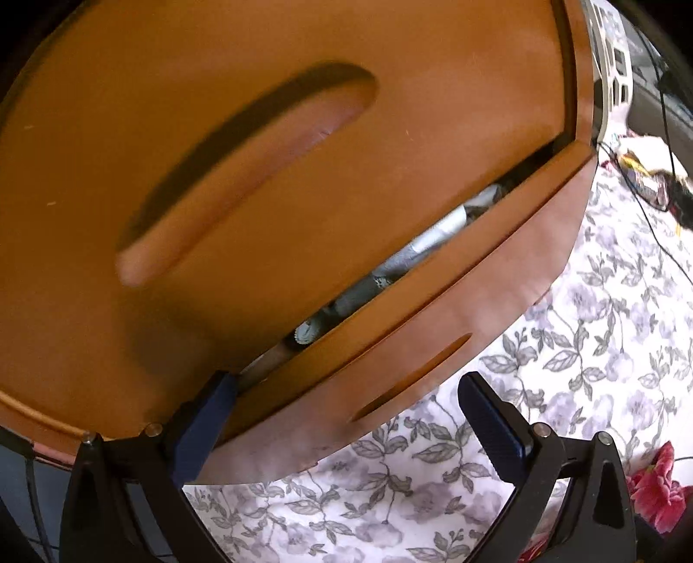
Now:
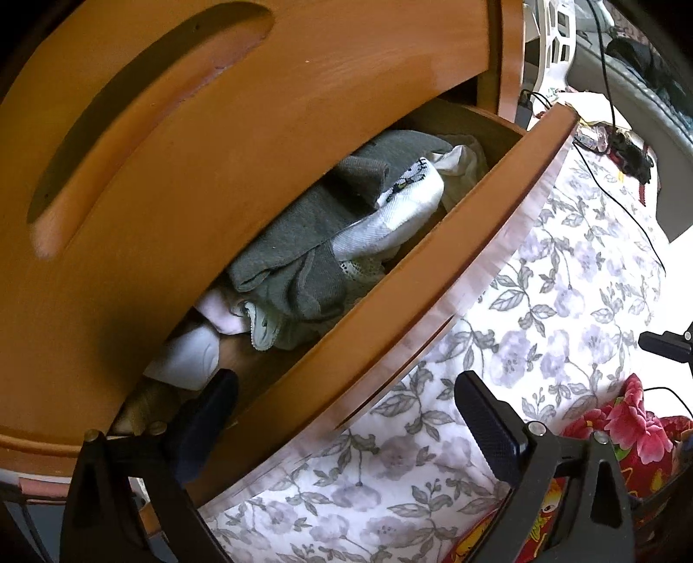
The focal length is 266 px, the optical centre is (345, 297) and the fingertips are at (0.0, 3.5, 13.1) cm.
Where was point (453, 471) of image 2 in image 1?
[478, 523]
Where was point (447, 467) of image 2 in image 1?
[473, 519]
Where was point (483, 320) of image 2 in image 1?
[536, 379]
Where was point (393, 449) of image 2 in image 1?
[425, 494]
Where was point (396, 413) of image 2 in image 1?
[437, 460]
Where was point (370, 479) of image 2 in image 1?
[397, 519]
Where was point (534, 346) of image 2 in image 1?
[579, 409]
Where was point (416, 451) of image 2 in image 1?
[448, 499]
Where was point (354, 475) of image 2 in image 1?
[382, 513]
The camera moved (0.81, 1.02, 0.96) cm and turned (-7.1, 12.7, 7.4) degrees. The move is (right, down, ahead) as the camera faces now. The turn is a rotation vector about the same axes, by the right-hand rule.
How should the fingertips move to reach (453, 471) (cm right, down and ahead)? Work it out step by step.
In image 1: (478, 523)
Lens distortion: too large to triangulate
Depth ≈ 24.7 cm
Right of the camera ≈ 12.8 cm
Down from the camera ≈ 20.8 cm
From the fingertips = (right, down, depth) - fingertips = (12.8, 20.8, 24.7) - (0.0, 3.5, 13.1) = (12.8, 17.3, 11.6) cm
Would the fingertips close on that exact spot? no
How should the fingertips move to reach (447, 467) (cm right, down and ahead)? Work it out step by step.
In image 1: (473, 519)
Lens distortion: too large to triangulate
Depth ≈ 25.1 cm
Right of the camera ≈ 12.0 cm
Down from the camera ≈ 20.2 cm
From the fingertips = (right, down, depth) - fingertips = (12.0, 20.2, 25.1) - (0.0, 3.5, 13.1) = (12.0, 16.7, 12.0) cm
Would the fingertips close on that exact spot? no
